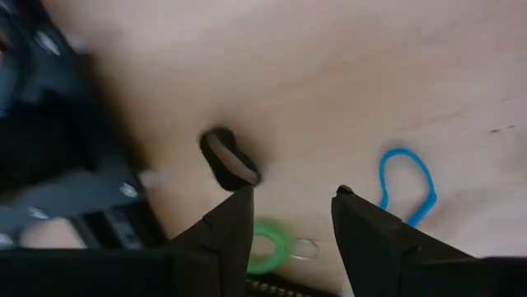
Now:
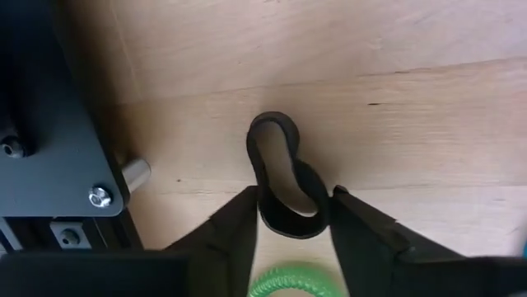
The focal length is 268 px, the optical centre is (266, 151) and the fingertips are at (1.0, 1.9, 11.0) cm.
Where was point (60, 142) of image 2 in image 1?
[104, 162]
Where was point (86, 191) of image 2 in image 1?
[119, 188]
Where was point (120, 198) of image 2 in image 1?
[140, 190]
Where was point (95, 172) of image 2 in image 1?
[123, 176]
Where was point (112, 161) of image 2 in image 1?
[132, 169]
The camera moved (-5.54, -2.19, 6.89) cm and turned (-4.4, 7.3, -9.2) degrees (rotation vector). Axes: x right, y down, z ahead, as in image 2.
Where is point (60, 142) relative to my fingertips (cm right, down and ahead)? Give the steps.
Match in image 1: (104, 162)
Lens distortion: small
With the camera's turn undone = (104, 162) rotated by (4.4, -7.3, 9.2) degrees = (55, 110)
Disparity in y = 110 - 142 = -32 px
Pixels from centre = 110 - 151 = -41 px
Depth = (focal length * move down - pixels from centre * move ahead) / disparity = (268 * (-2.19) - (-41) * 6.89) / (-32) = (-586.92 - (-282.49)) / (-32) = -304.43 / (-32) = 9.5 cm
Right of the camera = (x - centre x) * depth / focal length = (60 - 266) * 9.5 / 268 = -7.3 cm
Down from the camera = (y - centre y) * depth / focal length = (142 - 151) * 9.5 / 268 = -0.3 cm
From the fingertips = (right, down, depth) - fingertips = (-7.3, -0.3, 9.5) - (1.0, 1.9, 11.0) = (-8.3, -2.2, -1.5) cm
Would the fingertips close on that exact spot? no
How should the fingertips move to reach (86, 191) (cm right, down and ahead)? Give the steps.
Match in image 1: (119, 188)
Lens distortion: small
With the camera's turn undone = (119, 188) rotated by (4.4, -7.3, 9.2) degrees = (69, 141)
Disparity in y = 141 - 191 = -50 px
Pixels from centre = 141 - 151 = -10 px
Depth = (focal length * move down - pixels from centre * move ahead) / disparity = (268 * (-2.19) - (-10) * 6.89) / (-50) = (-586.92 - (-68.9)) / (-50) = -518.02 / (-50) = 10.4 cm
Right of the camera = (x - centre x) * depth / focal length = (86 - 266) * 10.4 / 268 = -7.0 cm
Down from the camera = (y - centre y) * depth / focal length = (191 - 151) * 10.4 / 268 = 1.6 cm
From the fingertips = (right, down, depth) - fingertips = (-7.0, 1.6, 10.4) - (1.0, 1.9, 11.0) = (-8.0, -0.3, -0.6) cm
Would the fingertips close on that exact spot? no
